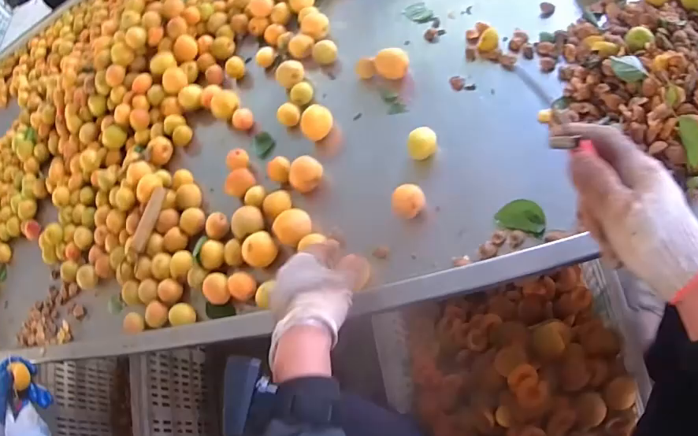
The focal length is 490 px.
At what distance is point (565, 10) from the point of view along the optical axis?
0.645 meters

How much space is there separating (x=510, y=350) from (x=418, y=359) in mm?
148

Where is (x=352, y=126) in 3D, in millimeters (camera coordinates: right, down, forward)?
(4, -132, 696)

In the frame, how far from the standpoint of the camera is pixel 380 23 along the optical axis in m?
0.758

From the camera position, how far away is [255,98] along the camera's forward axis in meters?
0.807

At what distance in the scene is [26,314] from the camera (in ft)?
2.583

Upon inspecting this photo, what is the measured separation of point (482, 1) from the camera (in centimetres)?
69.7

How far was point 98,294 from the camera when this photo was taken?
0.706 m

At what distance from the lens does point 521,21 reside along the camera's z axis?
657 millimetres

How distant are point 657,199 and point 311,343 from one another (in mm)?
301

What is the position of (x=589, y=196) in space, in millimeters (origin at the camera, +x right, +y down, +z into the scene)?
(159, -13, 294)

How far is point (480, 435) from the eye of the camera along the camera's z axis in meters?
0.639

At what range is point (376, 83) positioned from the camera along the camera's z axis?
27.86 inches

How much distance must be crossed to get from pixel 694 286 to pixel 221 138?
709 mm

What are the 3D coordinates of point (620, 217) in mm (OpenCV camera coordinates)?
(175, 1, 279)

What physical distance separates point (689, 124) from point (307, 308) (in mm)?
454
